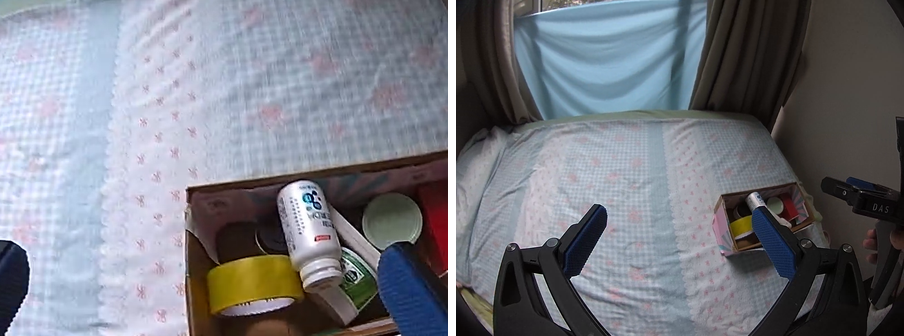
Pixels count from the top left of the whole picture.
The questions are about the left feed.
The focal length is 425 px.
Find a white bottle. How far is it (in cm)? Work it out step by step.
Location: (309, 225)
Edge pixels: (287, 243), (334, 227)
Span in pixels = sqrt((334 - 287)**2 + (243 - 227)**2) = 50 px
True span ~ 4.7 cm
Distance = focal length * true span / span in pixels = 425 * 4.7 / 50 = 40.0 cm
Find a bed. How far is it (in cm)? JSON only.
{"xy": [34, 151], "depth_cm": 63.0}
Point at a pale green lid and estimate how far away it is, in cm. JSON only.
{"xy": [390, 218], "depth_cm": 42.5}
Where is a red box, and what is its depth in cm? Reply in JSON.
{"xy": [447, 232], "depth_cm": 39.9}
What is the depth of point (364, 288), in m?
0.377
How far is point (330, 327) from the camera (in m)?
0.413
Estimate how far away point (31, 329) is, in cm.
47.3
